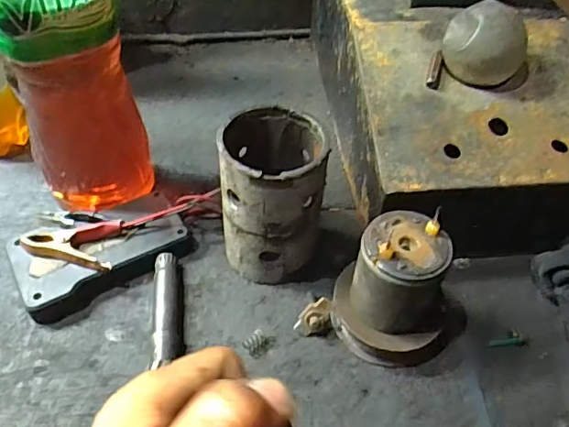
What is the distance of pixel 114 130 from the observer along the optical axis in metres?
0.358

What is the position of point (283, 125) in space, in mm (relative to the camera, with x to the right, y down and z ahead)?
(-1, -58, 345)

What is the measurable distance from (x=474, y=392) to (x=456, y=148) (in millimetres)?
158

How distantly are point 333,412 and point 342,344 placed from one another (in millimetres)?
45

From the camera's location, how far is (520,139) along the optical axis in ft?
1.174

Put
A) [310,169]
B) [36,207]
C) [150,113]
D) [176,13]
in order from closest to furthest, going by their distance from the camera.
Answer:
[310,169], [36,207], [150,113], [176,13]

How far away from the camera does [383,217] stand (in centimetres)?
30.5

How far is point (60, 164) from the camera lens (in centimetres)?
36.5

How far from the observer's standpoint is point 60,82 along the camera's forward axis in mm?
324

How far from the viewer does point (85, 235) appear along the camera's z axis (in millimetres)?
360

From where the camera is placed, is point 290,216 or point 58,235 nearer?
point 290,216

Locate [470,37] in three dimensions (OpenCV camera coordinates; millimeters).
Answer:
(129, -122, 357)

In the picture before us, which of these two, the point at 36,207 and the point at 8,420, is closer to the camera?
the point at 8,420

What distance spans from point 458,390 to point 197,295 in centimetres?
18.2

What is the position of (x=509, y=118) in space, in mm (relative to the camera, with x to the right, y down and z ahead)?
(159, -67, 365)

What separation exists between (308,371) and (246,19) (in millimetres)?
445

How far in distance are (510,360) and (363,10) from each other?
28.4cm

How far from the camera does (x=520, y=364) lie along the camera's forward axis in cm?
33.1

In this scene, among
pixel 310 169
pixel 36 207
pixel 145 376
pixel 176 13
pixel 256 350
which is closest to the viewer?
pixel 145 376

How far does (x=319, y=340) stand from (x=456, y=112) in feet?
0.610

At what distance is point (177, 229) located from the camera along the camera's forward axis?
0.379 meters

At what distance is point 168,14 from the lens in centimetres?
60.5

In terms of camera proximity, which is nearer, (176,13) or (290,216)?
(290,216)
